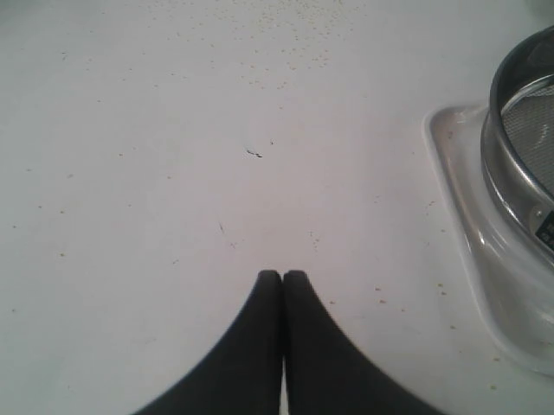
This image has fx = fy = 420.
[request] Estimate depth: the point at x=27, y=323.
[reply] Approx. 24.0 centimetres
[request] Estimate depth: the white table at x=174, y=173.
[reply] Approx. 30.9 centimetres
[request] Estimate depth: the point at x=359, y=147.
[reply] Approx. 31.0 centimetres
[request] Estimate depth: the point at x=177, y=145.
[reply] Approx. 32.9 centimetres
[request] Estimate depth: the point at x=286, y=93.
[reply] Approx. 36.2 centimetres
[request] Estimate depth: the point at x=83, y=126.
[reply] Approx. 35.6 centimetres
